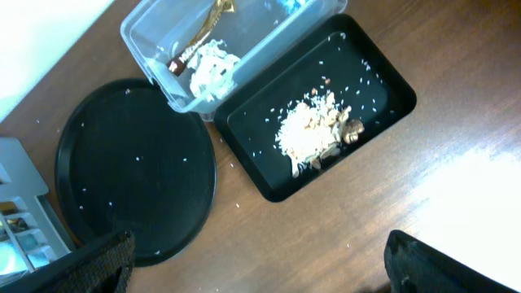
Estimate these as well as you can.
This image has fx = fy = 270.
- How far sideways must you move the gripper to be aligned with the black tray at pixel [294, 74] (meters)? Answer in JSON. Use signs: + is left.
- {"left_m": -0.058}
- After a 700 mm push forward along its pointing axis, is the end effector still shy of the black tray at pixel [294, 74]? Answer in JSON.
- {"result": false}
